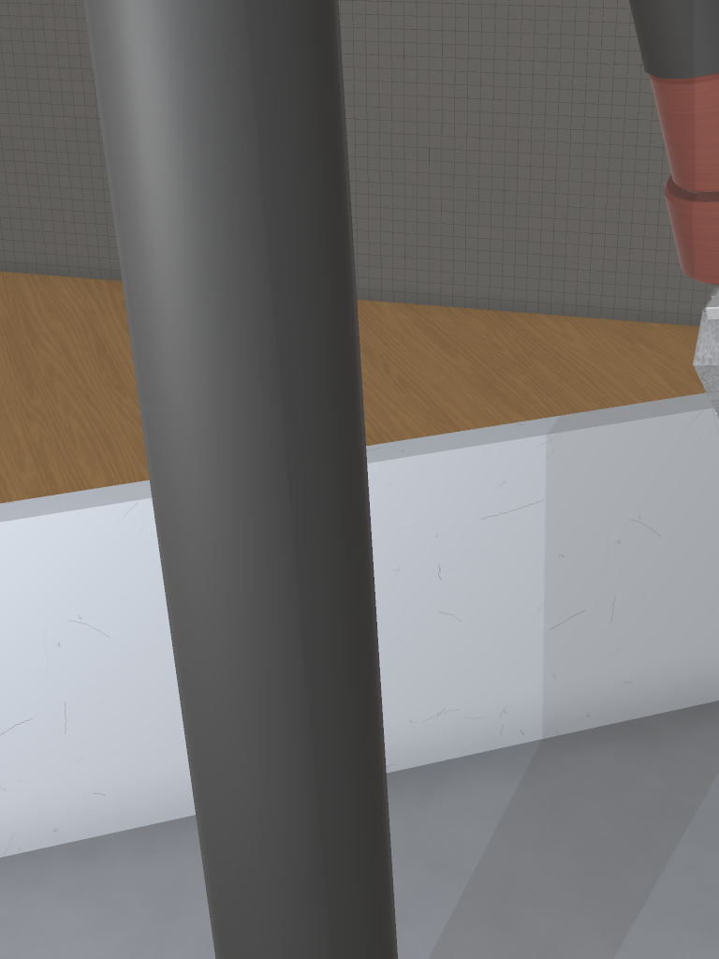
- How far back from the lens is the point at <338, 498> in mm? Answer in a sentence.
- The camera is 413 mm from the point at <338, 498>.
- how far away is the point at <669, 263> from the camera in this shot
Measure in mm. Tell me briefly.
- Depth: 3488 mm.
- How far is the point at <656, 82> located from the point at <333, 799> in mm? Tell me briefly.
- approx 328 mm
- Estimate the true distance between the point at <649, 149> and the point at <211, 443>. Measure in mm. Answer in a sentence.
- I get 3146 mm.
